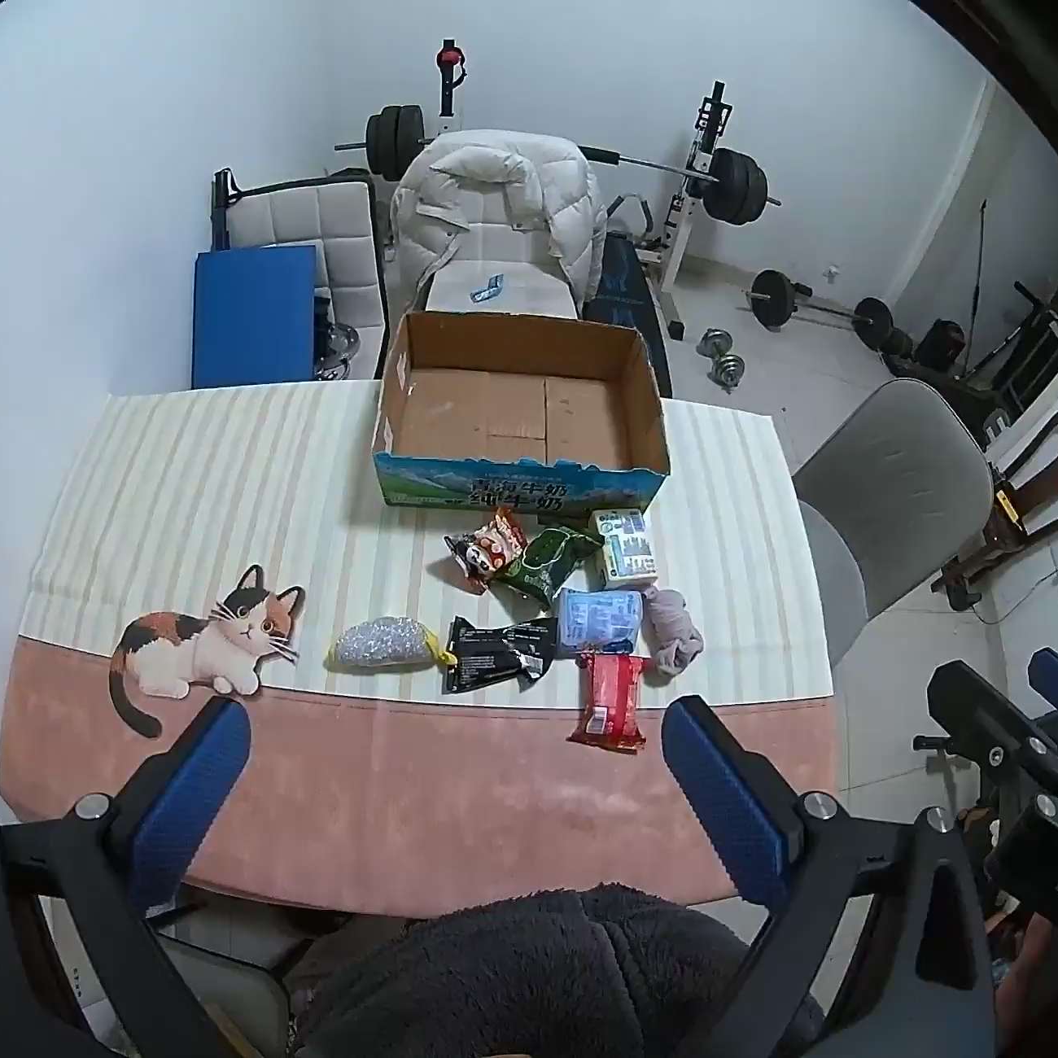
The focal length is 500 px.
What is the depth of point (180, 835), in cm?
7.7
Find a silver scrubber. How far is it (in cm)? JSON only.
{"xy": [377, 645], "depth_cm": 51.6}
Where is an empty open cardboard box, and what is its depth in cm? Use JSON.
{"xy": [517, 406], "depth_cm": 69.3}
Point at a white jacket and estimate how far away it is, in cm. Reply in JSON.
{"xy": [567, 194], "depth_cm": 110.4}
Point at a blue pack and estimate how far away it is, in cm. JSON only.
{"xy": [598, 618], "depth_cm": 52.8}
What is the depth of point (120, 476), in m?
0.65
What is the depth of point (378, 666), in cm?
54.1
